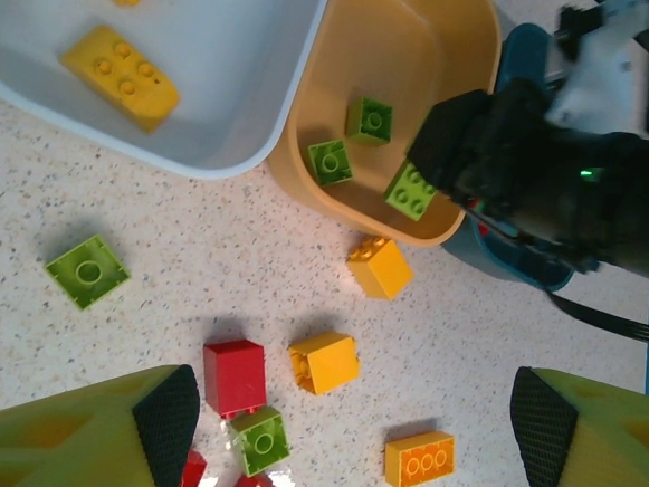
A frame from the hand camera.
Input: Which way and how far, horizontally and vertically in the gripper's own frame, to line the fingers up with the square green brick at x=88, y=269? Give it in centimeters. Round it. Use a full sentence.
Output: Aligning the claw with the square green brick at x=88, y=269 in gripper coordinates takes 15 cm to the left and 6 cm down.
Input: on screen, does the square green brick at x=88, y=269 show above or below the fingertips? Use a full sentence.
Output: In the image, the square green brick at x=88, y=269 is above the fingertips.
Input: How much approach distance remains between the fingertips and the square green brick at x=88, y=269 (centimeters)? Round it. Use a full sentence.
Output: To be level with the square green brick at x=88, y=269, the gripper must still advance 14 cm.
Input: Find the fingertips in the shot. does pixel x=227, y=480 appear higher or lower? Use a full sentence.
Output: Pixel x=227, y=480 is lower in the shot.
